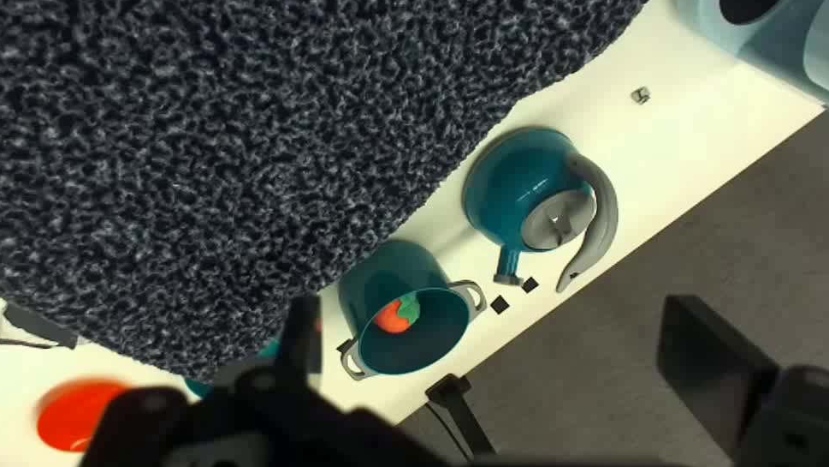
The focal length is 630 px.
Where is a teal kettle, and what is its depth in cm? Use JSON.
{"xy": [537, 189], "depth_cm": 55.3}
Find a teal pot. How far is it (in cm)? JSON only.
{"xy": [400, 272], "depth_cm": 58.5}
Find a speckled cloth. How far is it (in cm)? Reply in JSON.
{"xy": [145, 114], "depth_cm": 39.4}
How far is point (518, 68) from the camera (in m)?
0.467
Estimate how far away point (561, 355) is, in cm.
121.6
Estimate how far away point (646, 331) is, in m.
1.140
